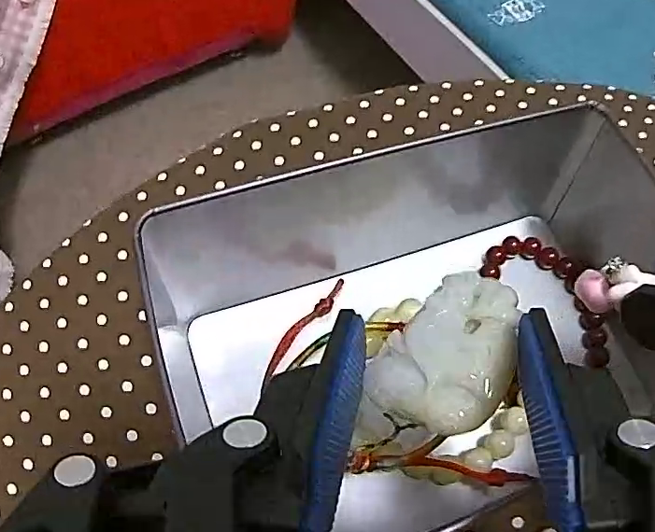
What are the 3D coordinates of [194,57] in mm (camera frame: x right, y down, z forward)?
(-295, -428, 1140)

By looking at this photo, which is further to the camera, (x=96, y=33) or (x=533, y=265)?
(x=96, y=33)

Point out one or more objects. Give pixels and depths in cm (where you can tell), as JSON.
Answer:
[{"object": "pink flower charm", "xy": [597, 287], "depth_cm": 13.1}, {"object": "pale green jade pendant", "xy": [441, 374], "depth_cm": 11.4}, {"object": "brown dotted table", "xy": [67, 328], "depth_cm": 19.6}, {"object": "dark red bead bracelet", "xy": [534, 248]}, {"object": "red stool", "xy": [161, 10], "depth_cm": 99.9}, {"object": "open silver tin", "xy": [161, 253], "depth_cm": 15.1}]

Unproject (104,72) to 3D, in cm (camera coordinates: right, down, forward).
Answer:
(-45.8, -36.1, 103.5)

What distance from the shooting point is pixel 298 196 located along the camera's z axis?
0.15 metres

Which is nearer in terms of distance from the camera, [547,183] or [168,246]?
[168,246]

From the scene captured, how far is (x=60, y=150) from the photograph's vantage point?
1.11 metres

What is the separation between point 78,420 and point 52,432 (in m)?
0.01

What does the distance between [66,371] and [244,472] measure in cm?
13.8

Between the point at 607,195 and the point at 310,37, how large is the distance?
4.052ft

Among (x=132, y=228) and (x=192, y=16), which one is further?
(x=192, y=16)

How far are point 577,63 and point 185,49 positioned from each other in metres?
0.79

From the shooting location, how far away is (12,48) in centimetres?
84.1

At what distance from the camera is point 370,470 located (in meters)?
0.17

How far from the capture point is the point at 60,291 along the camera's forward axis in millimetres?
203

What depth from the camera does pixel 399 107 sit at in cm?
24.7

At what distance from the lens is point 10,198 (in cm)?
105.1

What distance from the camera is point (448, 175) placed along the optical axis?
0.17 metres
